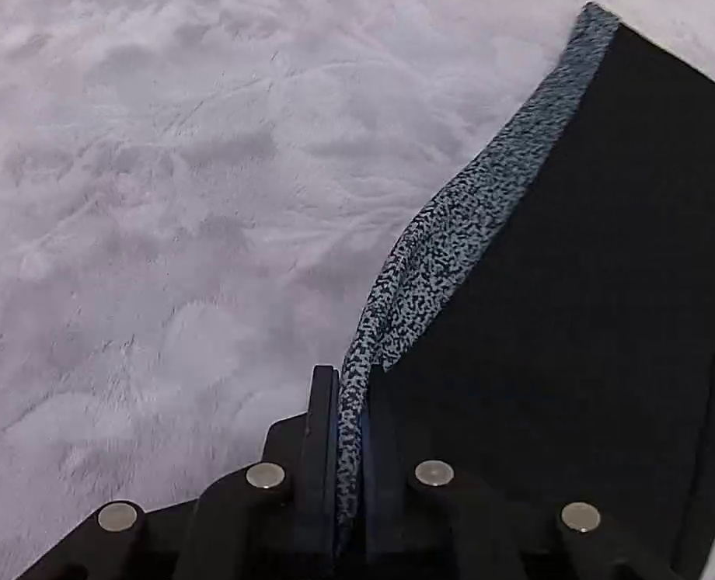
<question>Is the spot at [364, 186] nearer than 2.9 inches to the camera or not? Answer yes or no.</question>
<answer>No.</answer>
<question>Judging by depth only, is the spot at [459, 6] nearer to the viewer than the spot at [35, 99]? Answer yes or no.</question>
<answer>No.</answer>
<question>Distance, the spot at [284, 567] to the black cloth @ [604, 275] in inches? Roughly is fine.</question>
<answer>5</answer>
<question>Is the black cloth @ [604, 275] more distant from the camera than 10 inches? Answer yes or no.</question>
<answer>No.</answer>
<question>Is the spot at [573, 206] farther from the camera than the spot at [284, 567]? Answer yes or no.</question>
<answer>Yes.</answer>
